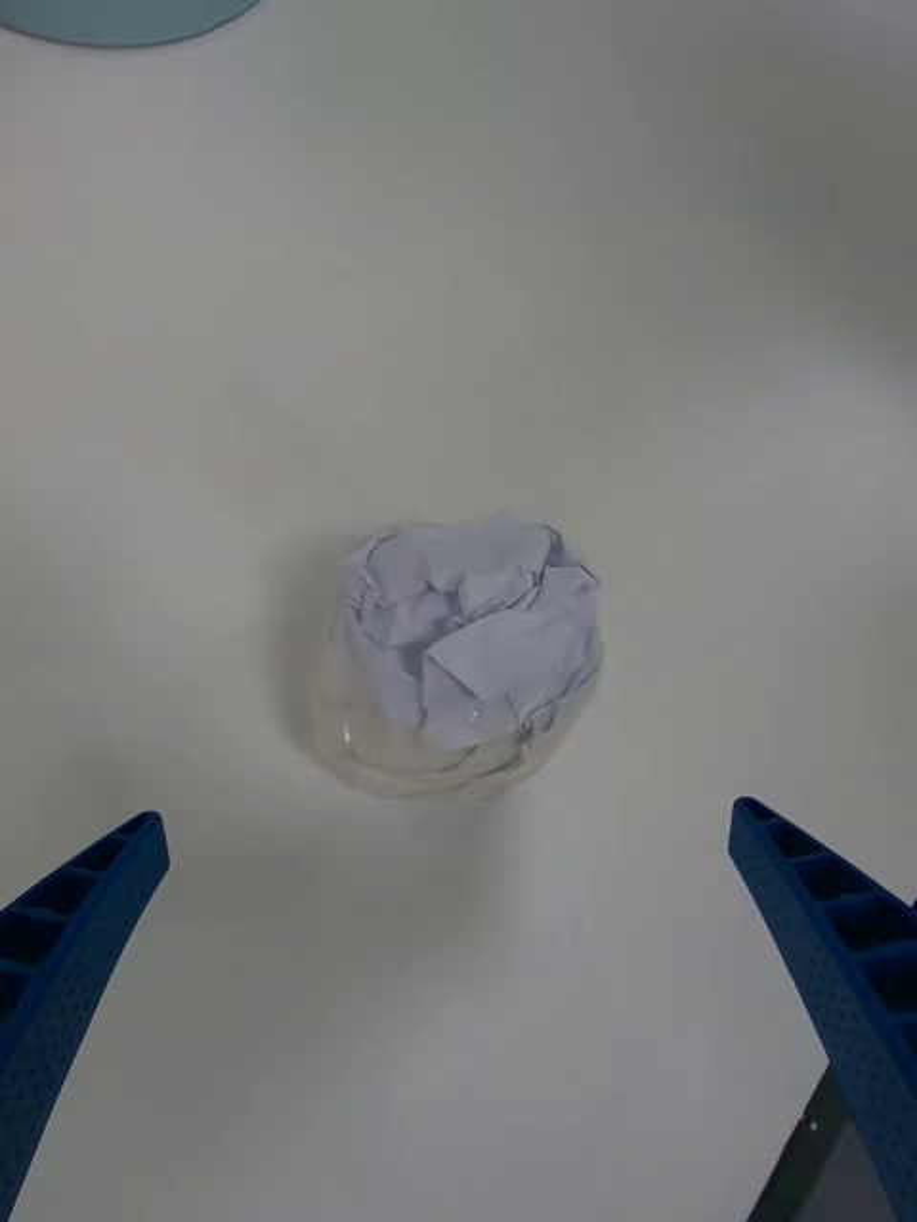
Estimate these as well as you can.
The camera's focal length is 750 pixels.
true width of the trash:
2.6 in
viewer distance to the trash:
6.1 in
